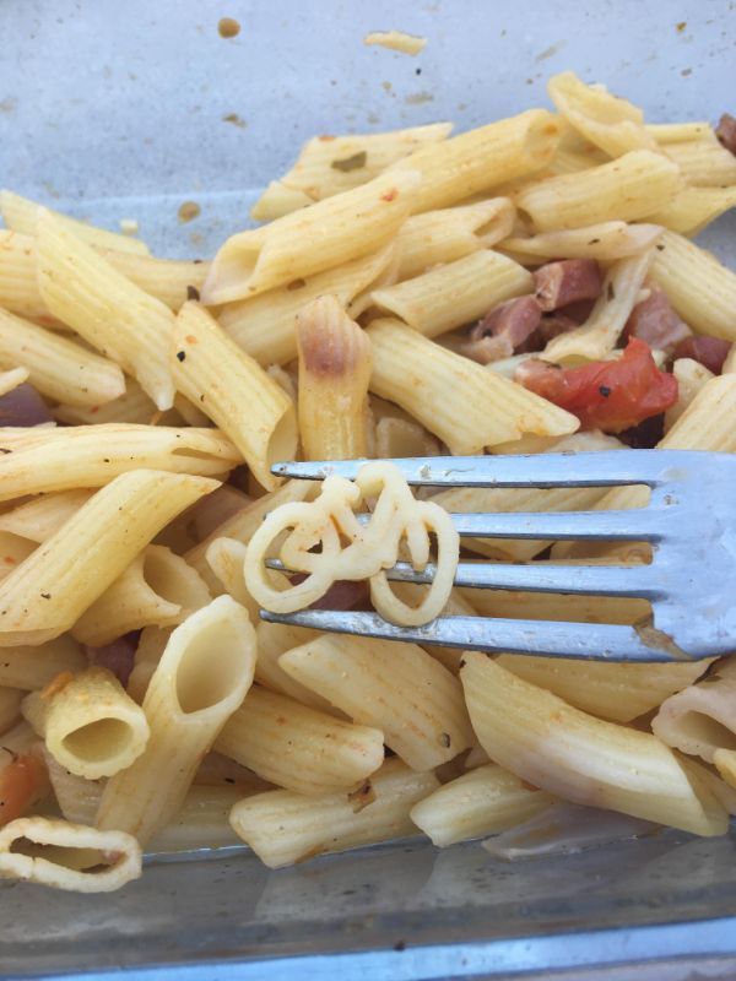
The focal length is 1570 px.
how far apart the diced bacon piece at x=503, y=330 and the cooked penne noodle at x=580, y=753
Report lengths in cm. Roughly is fine. Digits only. -> 8
Which has the larger distance to the camera, the fork tine at x=490, y=635 or the diced bacon piece at x=503, y=330? -> diced bacon piece
depth of the chopped tomato piece at x=605, y=388
Report lengths in cm. Roughly is fine. Digits only. -> 27
What distance separates point x=640, y=827 from the camera (cm)? Roughly is fine. Digits only. -> 24
The cooked penne noodle at x=580, y=753 — depth (cm)? Roughly is fine. Digits only. -> 24
